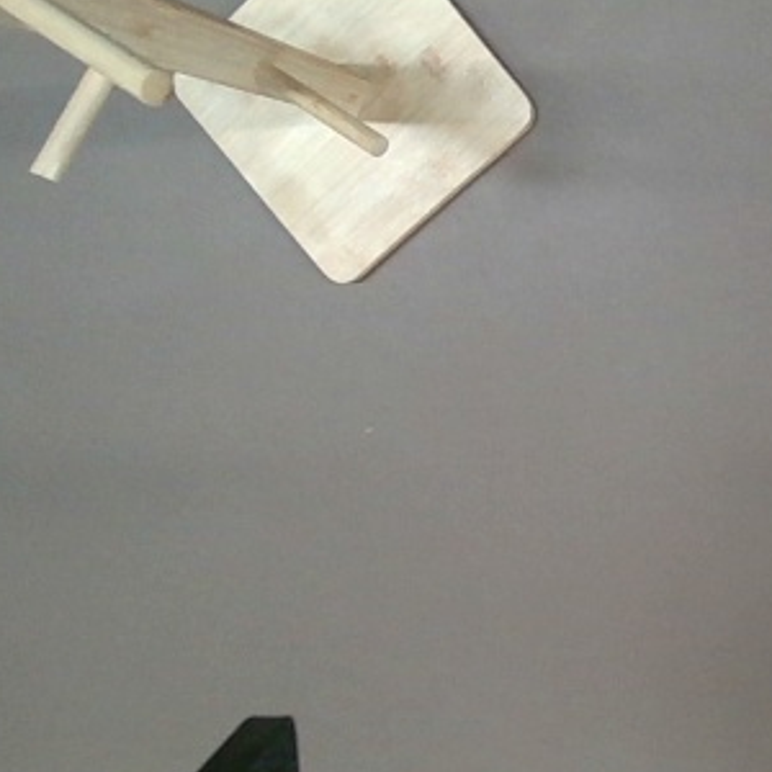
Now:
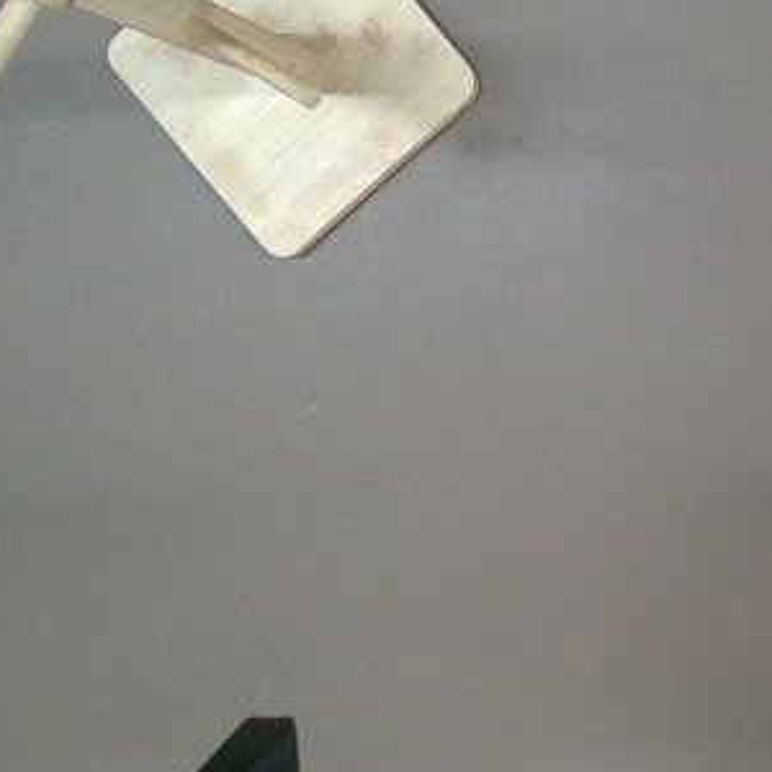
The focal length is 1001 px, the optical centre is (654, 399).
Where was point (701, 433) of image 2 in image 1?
[751, 459]
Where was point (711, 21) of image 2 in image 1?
[766, 51]
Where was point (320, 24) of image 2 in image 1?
[379, 54]
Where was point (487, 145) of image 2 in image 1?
[543, 173]
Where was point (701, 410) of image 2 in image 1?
[751, 436]
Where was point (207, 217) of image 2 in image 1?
[268, 242]
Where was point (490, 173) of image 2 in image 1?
[545, 201]
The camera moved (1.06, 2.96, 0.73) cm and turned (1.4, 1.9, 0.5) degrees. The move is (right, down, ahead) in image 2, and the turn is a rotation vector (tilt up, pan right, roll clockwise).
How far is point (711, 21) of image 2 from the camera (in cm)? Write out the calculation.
Match in image 1: (766, 51)
Lens distortion: small
Corrected for the turn = (766, 51) rotated by (-1.4, -1.9, -0.5) degrees = (729, 78)
Disparity in y = 78 - 21 = 57 px
Pixels from centre = 78 - 399 = -321 px
Depth = (focal length * move down - pixels from centre * move ahead) / disparity = (1001 * 2.96 - (-321) * 0.73) / 57 = (2962.96 - (-234.33)) / 57 = 3197.29 / 57 = 56.1 cm
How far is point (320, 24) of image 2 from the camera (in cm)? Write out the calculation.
Match in image 1: (379, 54)
Lens distortion: small
Corrected for the turn = (379, 54) rotated by (-1.4, -1.9, -0.5) degrees = (342, 80)
Disparity in y = 80 - 24 = 56 px
Pixels from centre = 80 - 399 = -319 px
Depth = (focal length * move down - pixels from centre * move ahead) / disparity = (1001 * 2.96 - (-319) * 0.73) / 56 = (2962.96 - (-232.87)) / 56 = 3195.83 / 56 = 57.1 cm
